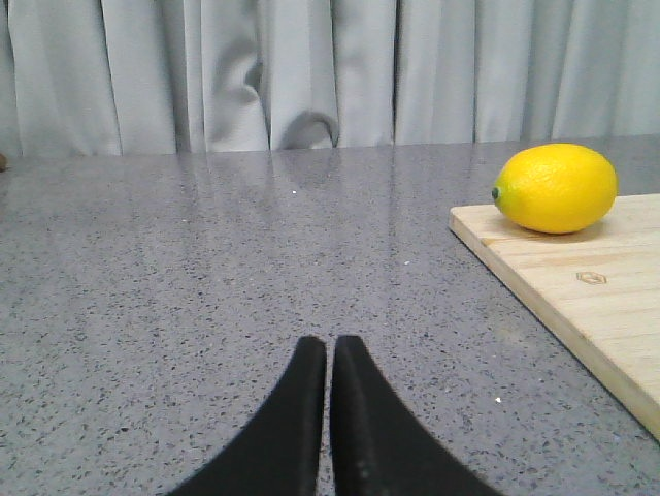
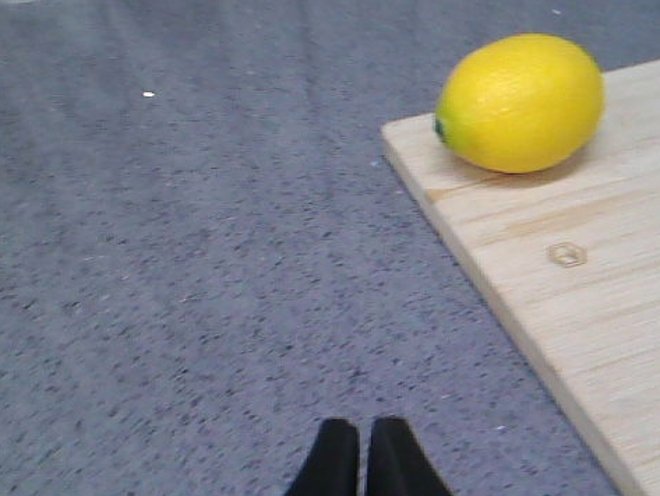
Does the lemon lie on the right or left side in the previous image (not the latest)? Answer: right
